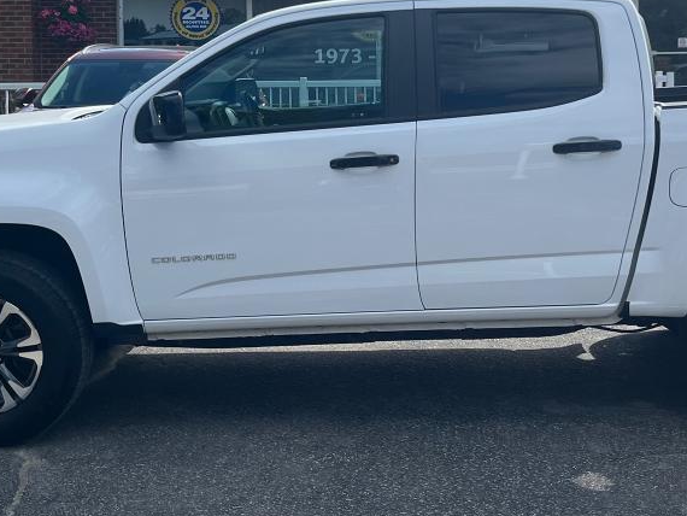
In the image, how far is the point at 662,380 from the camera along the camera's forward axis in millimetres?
6067

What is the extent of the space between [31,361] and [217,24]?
14236 mm

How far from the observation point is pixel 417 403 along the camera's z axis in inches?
227

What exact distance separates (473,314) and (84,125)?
179 cm

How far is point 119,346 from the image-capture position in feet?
18.8

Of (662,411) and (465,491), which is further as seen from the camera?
(662,411)

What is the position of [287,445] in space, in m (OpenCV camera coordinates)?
(-0.23, 0.78, 5.20)

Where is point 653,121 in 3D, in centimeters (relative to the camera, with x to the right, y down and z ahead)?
(129, -57, 500)

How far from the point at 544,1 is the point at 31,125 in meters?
2.24

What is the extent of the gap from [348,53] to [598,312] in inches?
59.5

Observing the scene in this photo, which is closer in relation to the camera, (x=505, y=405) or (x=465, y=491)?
(x=465, y=491)

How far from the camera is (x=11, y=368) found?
5.15m

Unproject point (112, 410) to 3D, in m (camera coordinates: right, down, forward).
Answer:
(-1.06, 0.70, 5.78)

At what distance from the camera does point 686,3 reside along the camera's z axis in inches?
740

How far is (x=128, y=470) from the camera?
497 centimetres

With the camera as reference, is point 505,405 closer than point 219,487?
No

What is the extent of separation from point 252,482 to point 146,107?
61.6 inches

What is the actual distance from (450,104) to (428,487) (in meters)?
1.55

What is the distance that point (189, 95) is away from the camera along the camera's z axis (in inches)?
201

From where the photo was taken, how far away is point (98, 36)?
58.9 feet

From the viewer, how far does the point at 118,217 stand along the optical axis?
16.6ft
